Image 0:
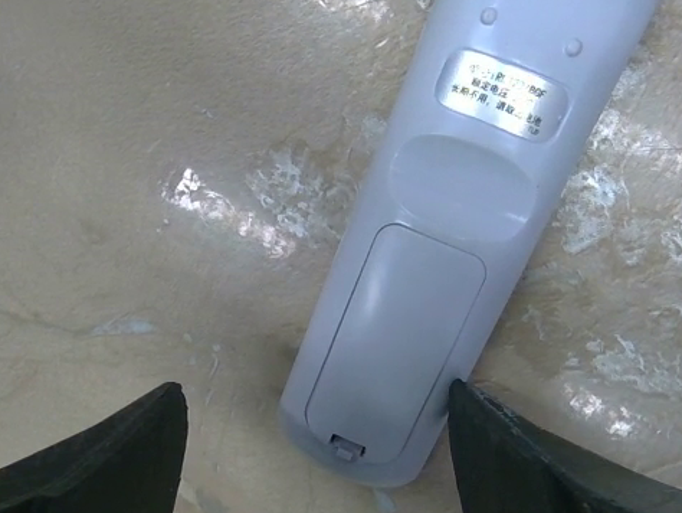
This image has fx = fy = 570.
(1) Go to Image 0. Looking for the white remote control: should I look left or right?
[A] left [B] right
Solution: [B]
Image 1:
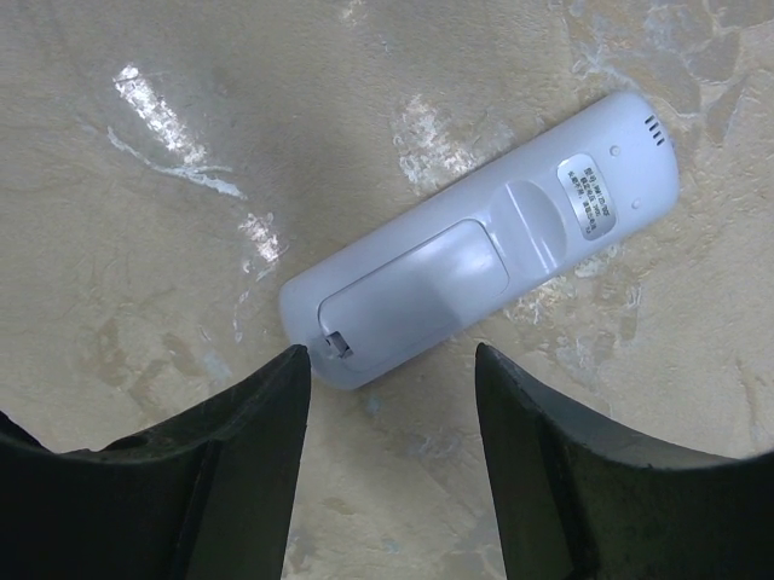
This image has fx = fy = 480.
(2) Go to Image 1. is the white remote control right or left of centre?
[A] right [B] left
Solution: [A]
